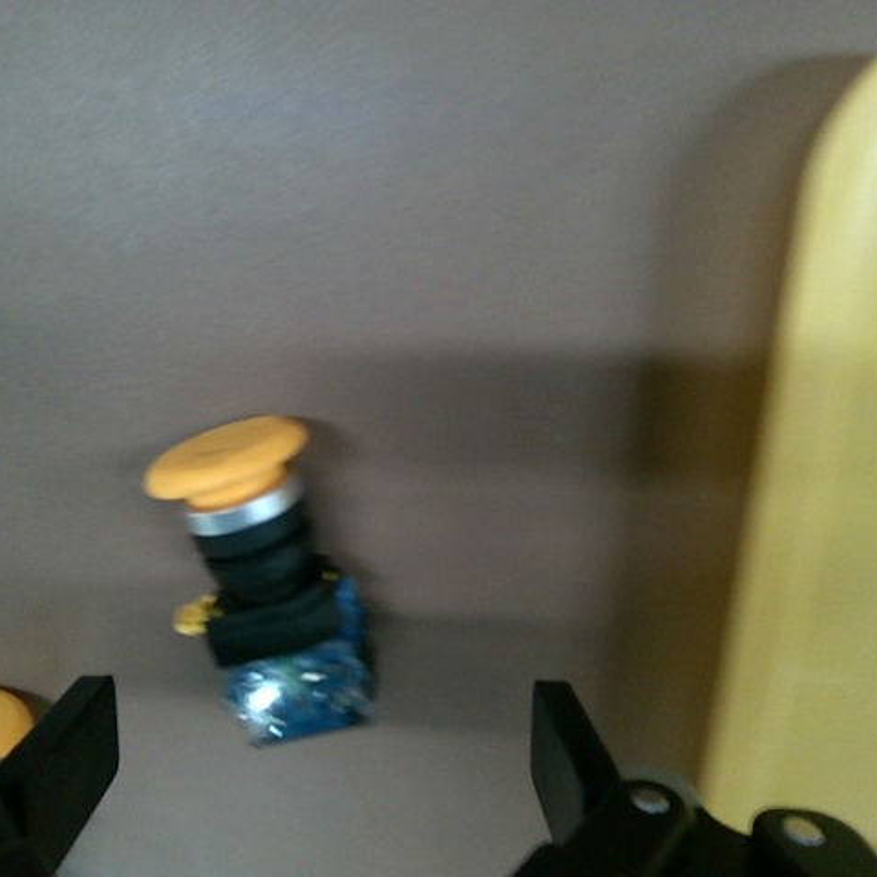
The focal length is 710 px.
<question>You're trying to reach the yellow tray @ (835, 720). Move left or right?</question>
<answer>From what I can see, right.</answer>
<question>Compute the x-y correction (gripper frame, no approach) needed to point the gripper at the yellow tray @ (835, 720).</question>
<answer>The gripper should go 14.1 cm to the right and 2.3 cm down.</answer>
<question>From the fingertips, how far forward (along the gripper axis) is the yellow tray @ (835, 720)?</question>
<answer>Estimated 3.1 cm.</answer>
